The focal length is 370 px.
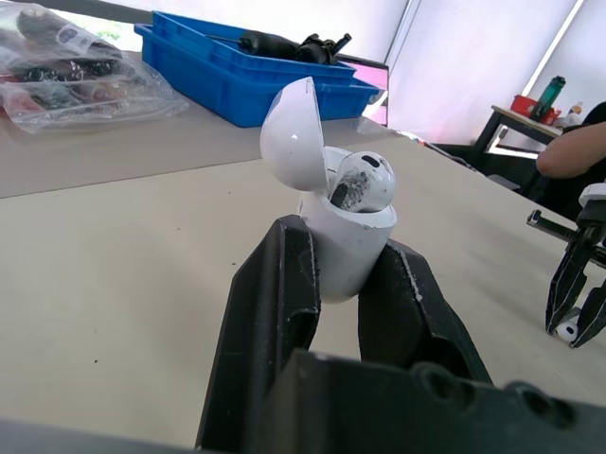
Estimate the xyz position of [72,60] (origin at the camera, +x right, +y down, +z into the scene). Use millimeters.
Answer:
(-221, -160, 351)

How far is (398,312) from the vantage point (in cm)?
7.0

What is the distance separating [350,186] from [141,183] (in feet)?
0.856

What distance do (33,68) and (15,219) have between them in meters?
0.188

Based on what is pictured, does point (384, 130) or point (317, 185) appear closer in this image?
point (317, 185)

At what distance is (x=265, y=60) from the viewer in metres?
0.433

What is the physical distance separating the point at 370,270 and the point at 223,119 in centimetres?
43.6

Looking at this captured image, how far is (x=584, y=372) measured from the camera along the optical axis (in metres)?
0.268

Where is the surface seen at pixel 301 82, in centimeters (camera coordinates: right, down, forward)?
(0.0, -3.2, 8.2)

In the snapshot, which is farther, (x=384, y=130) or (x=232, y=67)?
(x=384, y=130)

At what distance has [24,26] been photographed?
35.5 centimetres

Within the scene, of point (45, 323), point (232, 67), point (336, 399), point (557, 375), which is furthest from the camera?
point (232, 67)

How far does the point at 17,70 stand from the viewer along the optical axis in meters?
0.319

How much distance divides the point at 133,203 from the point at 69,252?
0.067m

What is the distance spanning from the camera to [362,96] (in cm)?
68.9

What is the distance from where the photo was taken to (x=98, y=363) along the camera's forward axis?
0.164 m

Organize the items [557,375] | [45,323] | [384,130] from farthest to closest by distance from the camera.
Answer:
[384,130] > [557,375] > [45,323]

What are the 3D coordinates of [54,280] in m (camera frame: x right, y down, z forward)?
(-0.131, 0.028, 0.193)

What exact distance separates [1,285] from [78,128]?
0.664 feet

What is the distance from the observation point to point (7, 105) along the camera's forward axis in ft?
0.964

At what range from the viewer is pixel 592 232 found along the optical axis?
274 mm

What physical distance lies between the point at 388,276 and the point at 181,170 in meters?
0.295

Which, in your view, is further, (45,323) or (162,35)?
(162,35)
